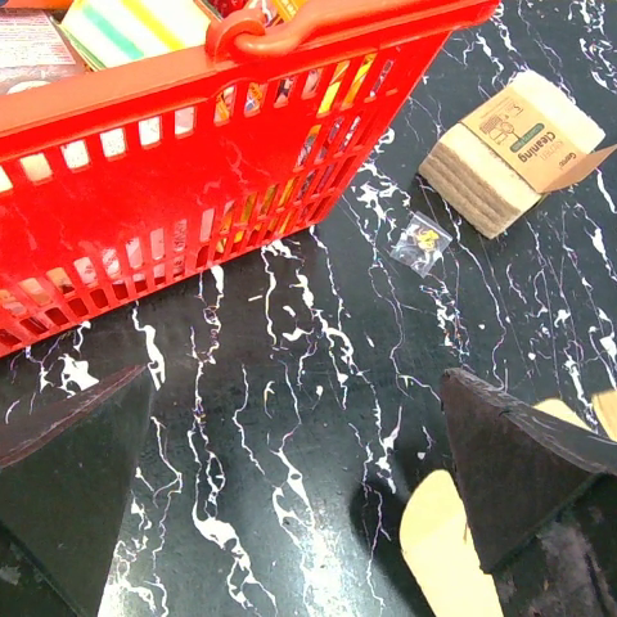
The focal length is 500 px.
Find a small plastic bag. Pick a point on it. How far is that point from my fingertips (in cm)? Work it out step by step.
Where the fingertips would meet: at (293, 378), depth: about 14.9 cm
Small plastic bag: at (422, 243), depth: about 43.8 cm
Ahead = object depth - fingertip depth = 43.8 - 14.9 = 28.9 cm
Right of the fingertips: about 10.9 cm
Down from the fingertips: about -8.0 cm
Total distance = sqrt(ahead^2 + right^2 + down^2) = sqrt(28.9^2 + 10.9^2 + (-8.0)^2) = 31.9 cm
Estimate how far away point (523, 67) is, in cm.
56.8
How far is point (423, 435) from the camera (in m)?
0.383
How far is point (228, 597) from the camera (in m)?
0.321
